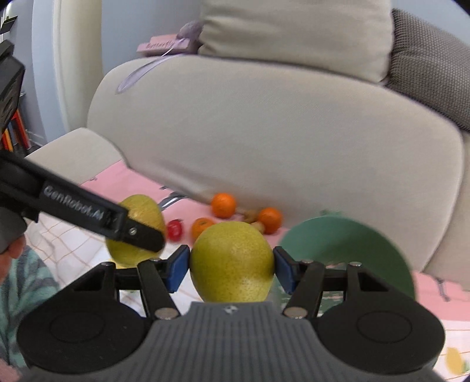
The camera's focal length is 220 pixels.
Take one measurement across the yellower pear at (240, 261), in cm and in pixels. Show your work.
Real size ≈ 4.9 cm
Edge pixels: (189, 261), (273, 261)
Apparent size = 273 - 189 = 84 px
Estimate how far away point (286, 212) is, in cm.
37.6
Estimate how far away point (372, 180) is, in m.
0.303
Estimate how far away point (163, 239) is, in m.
0.156
